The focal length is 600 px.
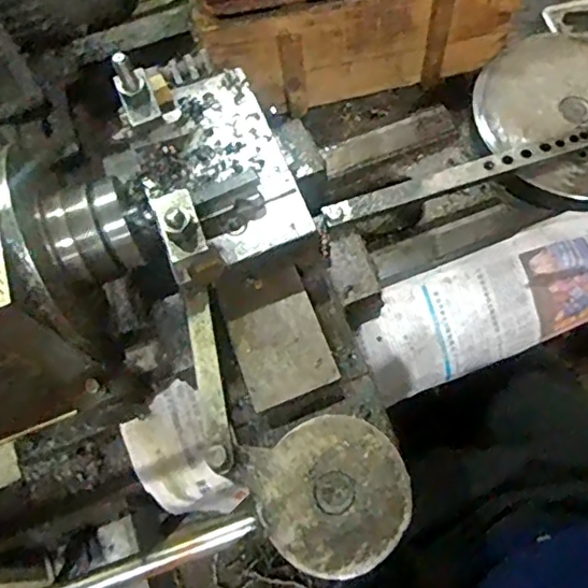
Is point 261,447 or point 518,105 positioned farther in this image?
point 518,105

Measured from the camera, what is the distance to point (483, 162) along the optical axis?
519 millimetres

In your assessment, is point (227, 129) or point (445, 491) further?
point (445, 491)

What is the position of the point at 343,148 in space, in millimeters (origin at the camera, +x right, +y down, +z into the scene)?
(48, -140, 574)

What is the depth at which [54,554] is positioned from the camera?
25.24 inches

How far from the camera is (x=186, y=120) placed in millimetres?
502

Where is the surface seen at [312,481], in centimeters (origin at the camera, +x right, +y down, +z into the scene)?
(1.3, 12.7, 42.4)

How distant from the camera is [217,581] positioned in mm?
1238

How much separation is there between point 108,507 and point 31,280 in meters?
0.331

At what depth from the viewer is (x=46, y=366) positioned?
0.456 m

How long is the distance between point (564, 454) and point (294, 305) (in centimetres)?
30.4

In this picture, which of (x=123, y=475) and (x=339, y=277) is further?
(x=123, y=475)

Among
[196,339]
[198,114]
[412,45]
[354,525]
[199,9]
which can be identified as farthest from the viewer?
[412,45]

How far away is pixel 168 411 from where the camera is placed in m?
0.598

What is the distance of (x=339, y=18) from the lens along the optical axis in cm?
62.2

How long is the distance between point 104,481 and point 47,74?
0.433m

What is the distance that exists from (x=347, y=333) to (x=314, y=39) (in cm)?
34.6

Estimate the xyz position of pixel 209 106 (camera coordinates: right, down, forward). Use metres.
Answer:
(-0.073, -0.161, 0.515)

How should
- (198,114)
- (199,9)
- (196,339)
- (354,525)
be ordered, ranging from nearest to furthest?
(354,525) → (196,339) → (198,114) → (199,9)

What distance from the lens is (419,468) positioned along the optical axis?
613mm

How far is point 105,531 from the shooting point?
0.651 metres

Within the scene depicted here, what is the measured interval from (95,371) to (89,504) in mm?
223

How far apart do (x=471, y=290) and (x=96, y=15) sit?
0.480m
